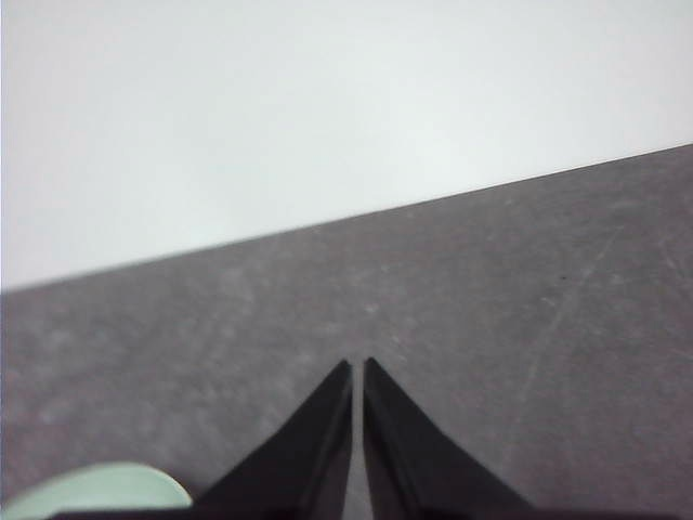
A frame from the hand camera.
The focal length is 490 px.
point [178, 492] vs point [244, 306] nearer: point [178, 492]
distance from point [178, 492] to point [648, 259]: 43.6 cm
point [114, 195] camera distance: 73.2 cm
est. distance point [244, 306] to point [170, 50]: 34.9 cm
